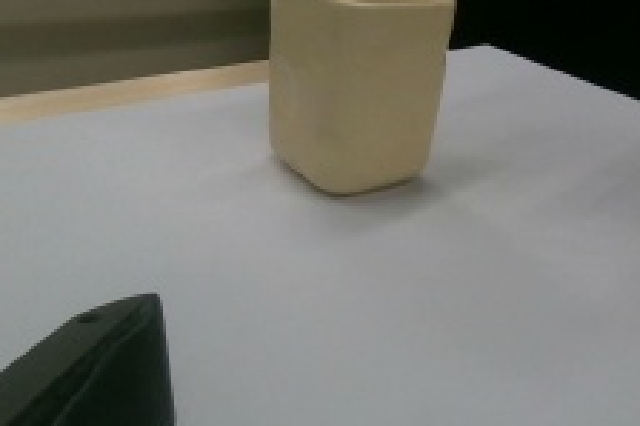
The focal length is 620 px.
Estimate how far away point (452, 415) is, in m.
0.238
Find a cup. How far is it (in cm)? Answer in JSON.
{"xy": [358, 24], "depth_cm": 30.4}
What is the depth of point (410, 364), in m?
0.258
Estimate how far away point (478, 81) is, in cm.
58.6
